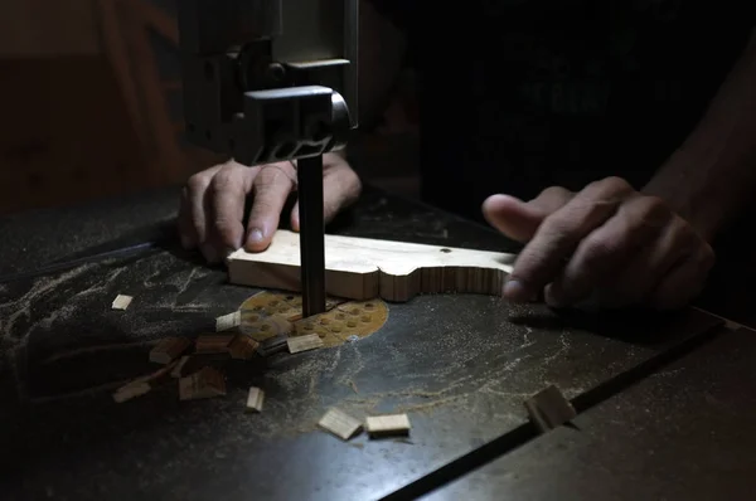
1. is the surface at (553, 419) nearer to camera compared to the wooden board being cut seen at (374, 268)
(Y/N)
Y
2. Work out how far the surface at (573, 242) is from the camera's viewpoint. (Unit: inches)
Roughly 21.6 in.
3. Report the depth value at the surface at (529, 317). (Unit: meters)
Close to 0.550 m.
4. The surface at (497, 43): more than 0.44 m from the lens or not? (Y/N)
Y
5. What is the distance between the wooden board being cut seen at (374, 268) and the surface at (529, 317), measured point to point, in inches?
About 3.2 in, straight-line.
